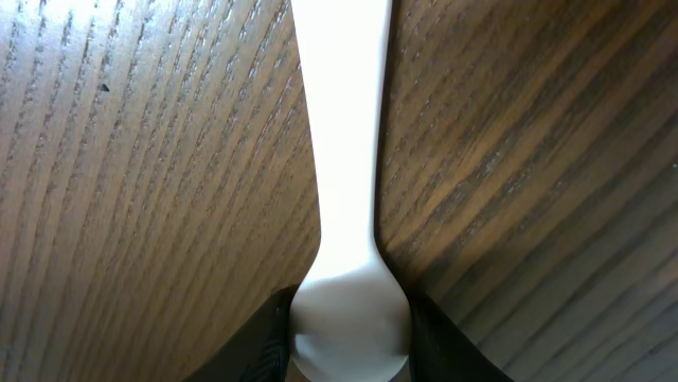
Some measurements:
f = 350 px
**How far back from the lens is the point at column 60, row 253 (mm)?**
Approximately 90 millimeters.

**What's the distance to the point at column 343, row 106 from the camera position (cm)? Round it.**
Maybe 7 centimeters.

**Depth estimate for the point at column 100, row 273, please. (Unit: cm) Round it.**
Approximately 9 centimeters.

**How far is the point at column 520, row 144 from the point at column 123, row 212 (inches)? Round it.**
Approximately 4 inches.

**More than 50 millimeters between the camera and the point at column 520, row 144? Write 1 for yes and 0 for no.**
1

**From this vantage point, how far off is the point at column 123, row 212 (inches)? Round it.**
Its depth is about 3 inches.

